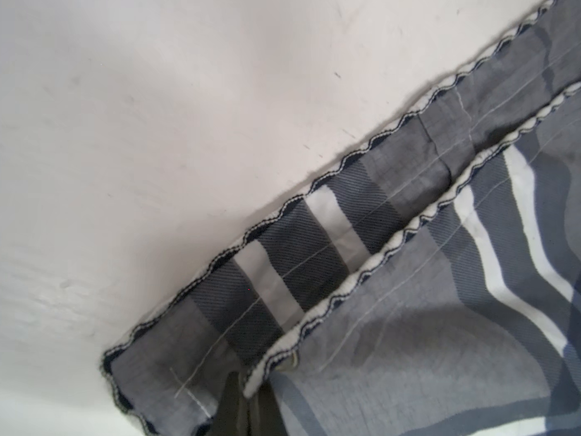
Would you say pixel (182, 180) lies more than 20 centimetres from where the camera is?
no
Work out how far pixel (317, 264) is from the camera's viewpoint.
~13.6 centimetres
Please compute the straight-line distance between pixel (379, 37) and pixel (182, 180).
~11.3 centimetres
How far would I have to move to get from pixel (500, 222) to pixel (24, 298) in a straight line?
~22.7 centimetres
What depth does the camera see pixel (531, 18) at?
~17.8 centimetres
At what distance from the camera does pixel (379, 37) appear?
~14.1 centimetres
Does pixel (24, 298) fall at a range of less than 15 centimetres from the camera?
yes
